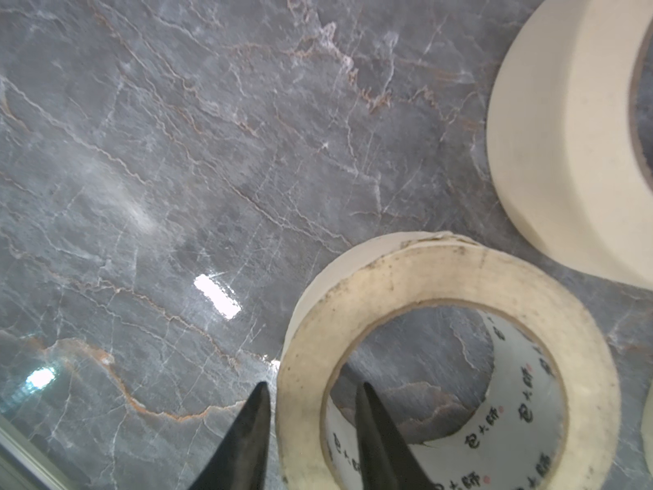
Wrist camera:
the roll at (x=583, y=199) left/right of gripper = right
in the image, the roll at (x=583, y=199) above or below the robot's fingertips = above
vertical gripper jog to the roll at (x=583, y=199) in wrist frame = 6 cm up
